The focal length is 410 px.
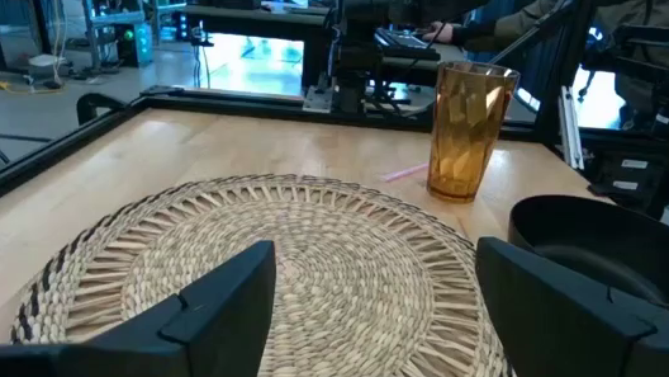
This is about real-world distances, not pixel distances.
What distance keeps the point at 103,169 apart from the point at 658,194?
3.263 ft

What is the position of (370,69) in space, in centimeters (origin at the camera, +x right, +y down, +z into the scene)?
(6.2, -20.6, 70.5)

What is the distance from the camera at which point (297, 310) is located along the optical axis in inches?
12.24

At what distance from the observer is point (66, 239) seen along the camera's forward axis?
371 millimetres

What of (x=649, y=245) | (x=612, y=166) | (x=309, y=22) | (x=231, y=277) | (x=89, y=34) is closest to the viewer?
(x=231, y=277)

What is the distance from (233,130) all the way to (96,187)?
24.9cm

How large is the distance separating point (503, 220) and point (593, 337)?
438 millimetres

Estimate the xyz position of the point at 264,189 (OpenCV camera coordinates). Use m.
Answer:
(-0.083, 0.001, 0.484)

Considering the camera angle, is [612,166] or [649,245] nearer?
[649,245]

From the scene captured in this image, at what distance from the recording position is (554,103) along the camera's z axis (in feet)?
2.344

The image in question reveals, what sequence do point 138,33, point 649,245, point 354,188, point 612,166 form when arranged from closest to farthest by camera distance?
point 649,245 → point 354,188 → point 612,166 → point 138,33

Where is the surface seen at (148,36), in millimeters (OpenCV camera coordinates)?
(-2144, -1757, 4684)

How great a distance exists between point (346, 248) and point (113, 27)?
5.101 m

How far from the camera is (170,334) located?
6.1 cm

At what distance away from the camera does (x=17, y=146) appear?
2.537 metres

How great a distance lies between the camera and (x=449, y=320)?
0.314 m

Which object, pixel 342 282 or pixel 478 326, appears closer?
pixel 478 326

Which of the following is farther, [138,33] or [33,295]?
[138,33]

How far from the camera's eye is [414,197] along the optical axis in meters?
0.505

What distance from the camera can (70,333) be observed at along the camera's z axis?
0.274 metres

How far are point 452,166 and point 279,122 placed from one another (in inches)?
13.48

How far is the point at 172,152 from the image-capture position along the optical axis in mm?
568

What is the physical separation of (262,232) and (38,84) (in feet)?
14.212
